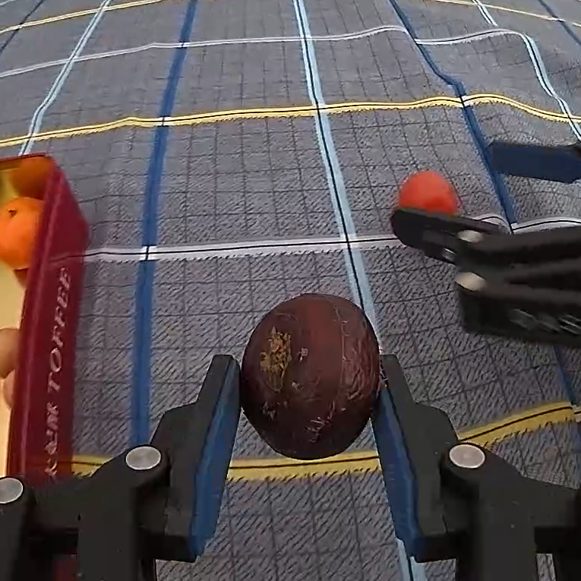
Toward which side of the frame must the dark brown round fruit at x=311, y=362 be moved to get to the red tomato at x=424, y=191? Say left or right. right
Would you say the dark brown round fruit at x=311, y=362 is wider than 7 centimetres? no
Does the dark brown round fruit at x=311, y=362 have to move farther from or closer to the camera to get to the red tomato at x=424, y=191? farther
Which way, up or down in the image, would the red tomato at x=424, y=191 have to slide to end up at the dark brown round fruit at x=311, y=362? down
